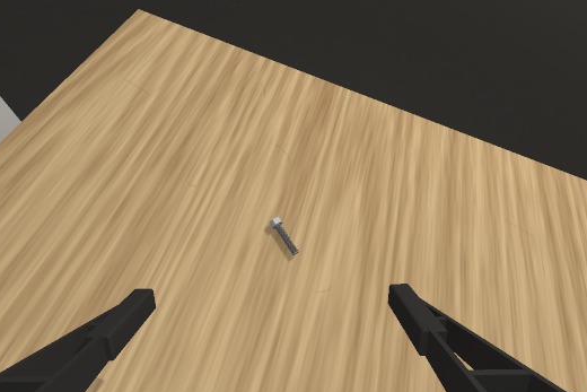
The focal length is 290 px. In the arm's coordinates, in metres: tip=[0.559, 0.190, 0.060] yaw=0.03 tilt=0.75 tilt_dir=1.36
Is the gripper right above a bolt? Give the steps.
Bolt: pixel (282, 233)
Going straight down, the gripper lands at: (258, 314)
Gap right in the picture ≈ 0.015 m
Gap up in the picture ≈ 0.054 m
Picture right, in the arm's axes = (cos(yaw), sin(yaw)) = (cos(0.03), sin(0.03)) = (1.000, 0.030)
Picture up, in the arm's axes = (-sin(yaw), cos(yaw)) = (-0.030, 1.000)
Move = gap right · picture right + gap up · picture up = 0.015 · (1.000, 0.030) + 0.054 · (-0.030, 1.000) = (0.013, 0.054) m
Target = tip + move = (0.559, 0.190) + (0.013, 0.054) = (0.572, 0.244) m
Length of the move = √(0.013² + 0.054²) = 0.056 m
Lined up (within 0.02 m)? 0.056 ≥ 0.02, so no
